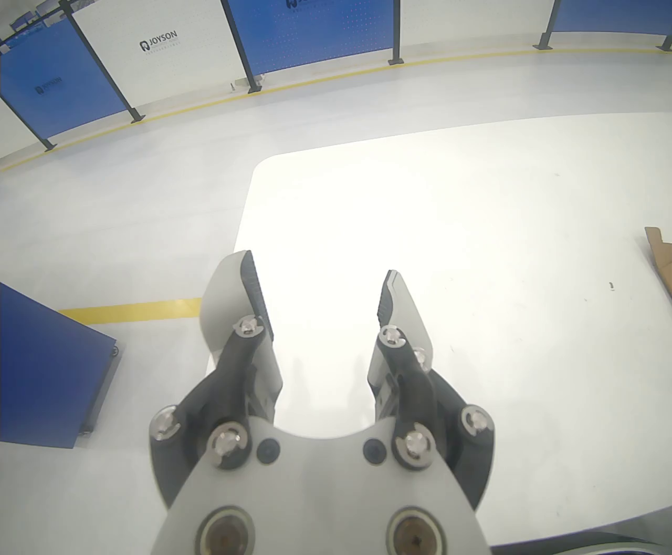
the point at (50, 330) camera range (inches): 31.9
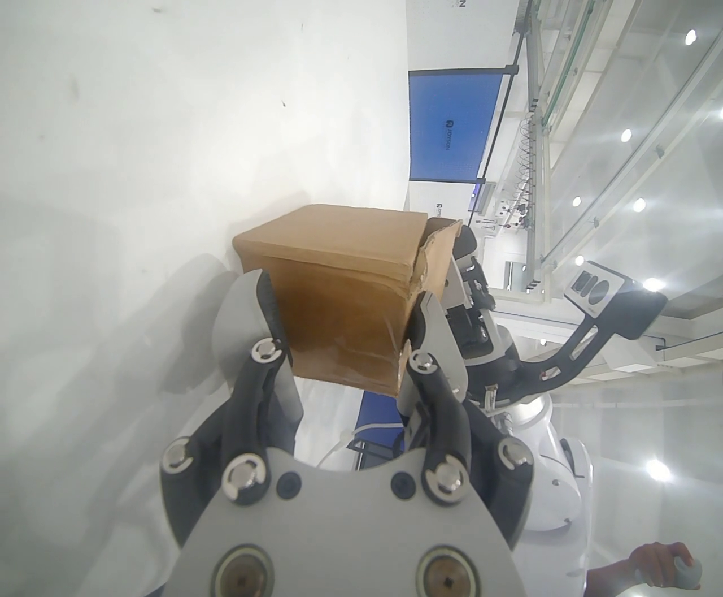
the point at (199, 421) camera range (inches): 4.6
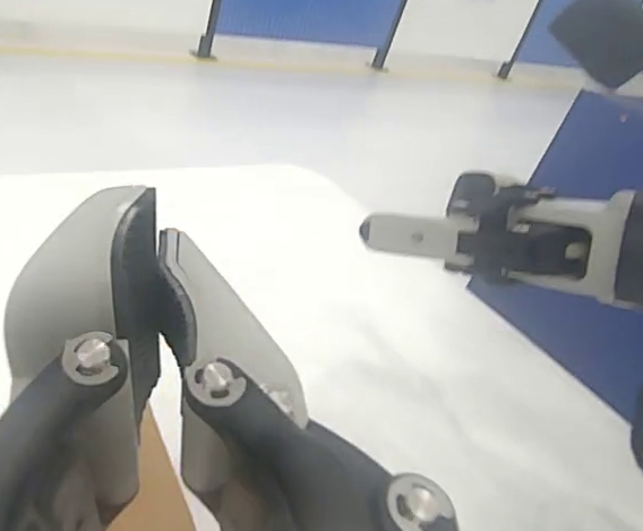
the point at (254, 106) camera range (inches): 113.1
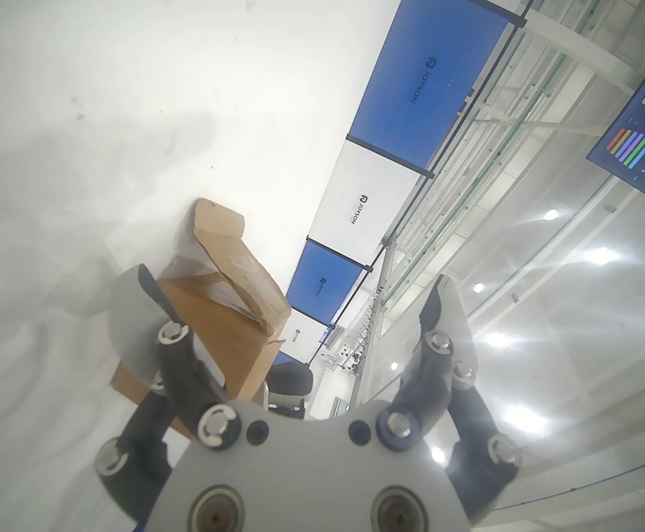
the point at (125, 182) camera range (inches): 3.9
